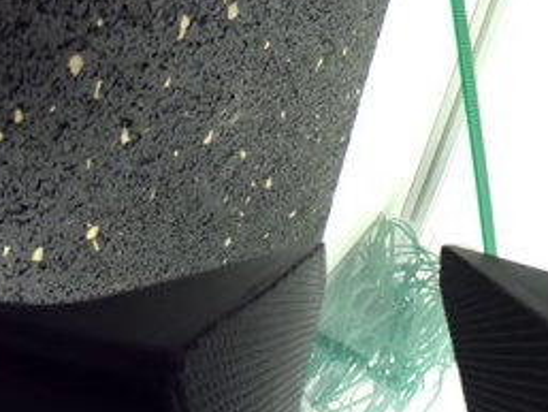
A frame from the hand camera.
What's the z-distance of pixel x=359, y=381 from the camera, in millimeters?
449

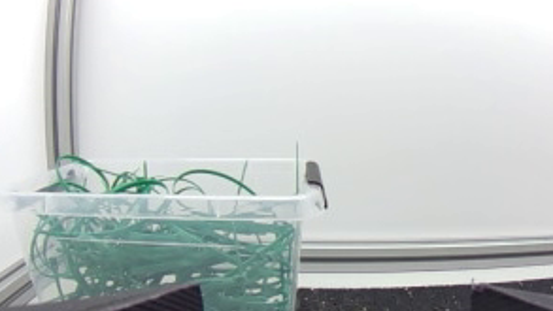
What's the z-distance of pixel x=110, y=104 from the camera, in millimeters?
631

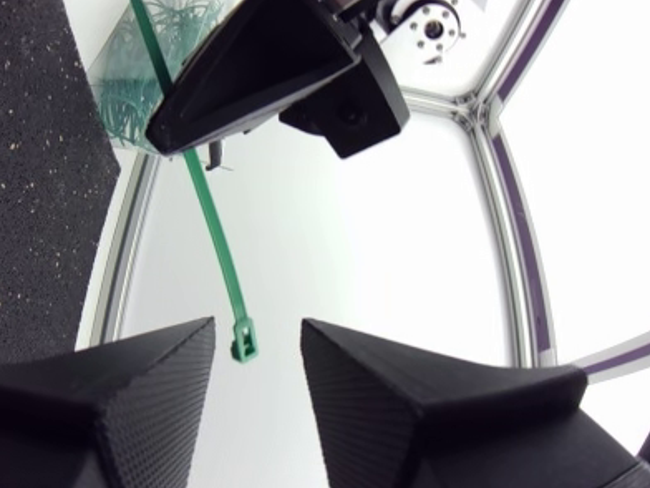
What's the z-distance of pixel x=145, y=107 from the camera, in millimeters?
412

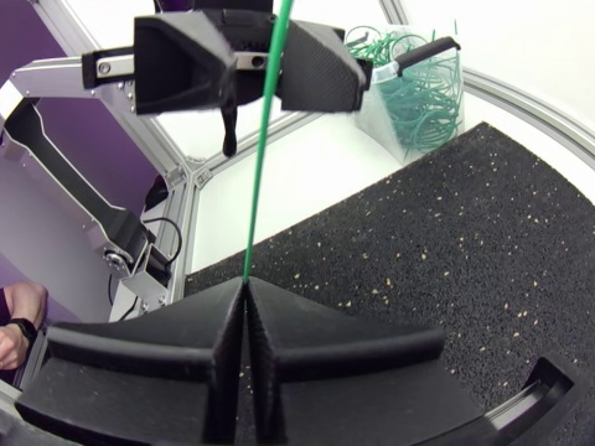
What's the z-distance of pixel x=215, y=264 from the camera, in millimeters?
445

